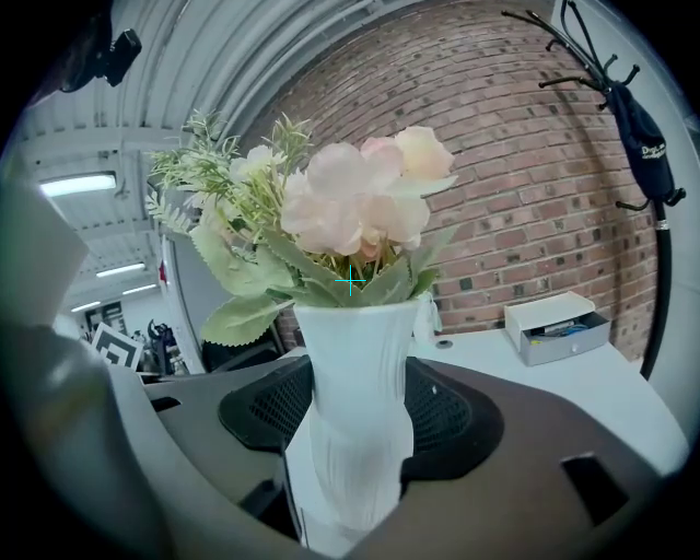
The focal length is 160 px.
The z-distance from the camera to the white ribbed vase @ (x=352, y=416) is 3.1 inches.
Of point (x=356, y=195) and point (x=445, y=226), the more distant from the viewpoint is point (x=445, y=226).
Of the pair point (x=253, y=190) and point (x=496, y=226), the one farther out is point (x=496, y=226).
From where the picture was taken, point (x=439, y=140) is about 17.4 inches away.
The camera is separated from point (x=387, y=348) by 2.9 inches.
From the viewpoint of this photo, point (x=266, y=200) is 3.1 inches away.
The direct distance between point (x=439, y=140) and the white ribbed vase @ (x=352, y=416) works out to 28.9 inches.
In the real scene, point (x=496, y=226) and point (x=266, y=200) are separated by 24.3 inches, point to point.
